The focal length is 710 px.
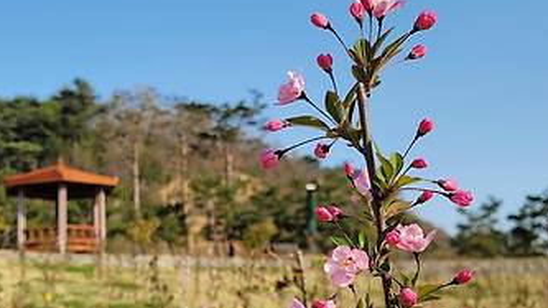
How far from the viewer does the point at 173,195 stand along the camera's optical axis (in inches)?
1456

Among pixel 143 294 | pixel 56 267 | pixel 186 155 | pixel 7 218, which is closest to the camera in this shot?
pixel 143 294

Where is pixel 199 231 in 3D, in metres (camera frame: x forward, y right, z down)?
(33.96, -3.60, 3.76)

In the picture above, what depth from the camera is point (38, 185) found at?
2077 cm

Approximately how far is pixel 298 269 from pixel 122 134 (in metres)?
42.4

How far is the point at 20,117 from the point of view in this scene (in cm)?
3898

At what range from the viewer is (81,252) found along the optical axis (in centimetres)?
2049

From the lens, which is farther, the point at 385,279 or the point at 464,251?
the point at 464,251

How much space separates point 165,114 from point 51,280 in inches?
1412

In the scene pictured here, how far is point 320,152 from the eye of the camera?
4.40 ft

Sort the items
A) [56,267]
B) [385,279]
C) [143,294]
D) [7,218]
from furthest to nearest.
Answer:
[7,218] → [56,267] → [143,294] → [385,279]

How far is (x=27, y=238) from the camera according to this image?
24.5 metres

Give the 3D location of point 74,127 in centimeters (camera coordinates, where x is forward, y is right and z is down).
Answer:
(4070, -1174, -157)

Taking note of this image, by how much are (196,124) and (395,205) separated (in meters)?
41.7

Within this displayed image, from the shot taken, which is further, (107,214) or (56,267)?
(107,214)

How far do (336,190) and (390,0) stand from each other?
2771 cm

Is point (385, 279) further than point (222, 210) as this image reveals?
No

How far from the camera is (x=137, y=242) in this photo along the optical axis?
66.2 ft

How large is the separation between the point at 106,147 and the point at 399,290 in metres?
42.6

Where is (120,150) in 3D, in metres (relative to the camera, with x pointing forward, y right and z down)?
(41.23, -9.09, -0.20)

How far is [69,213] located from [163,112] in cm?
1908

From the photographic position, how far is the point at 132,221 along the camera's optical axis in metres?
26.2

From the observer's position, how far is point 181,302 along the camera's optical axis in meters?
10.5
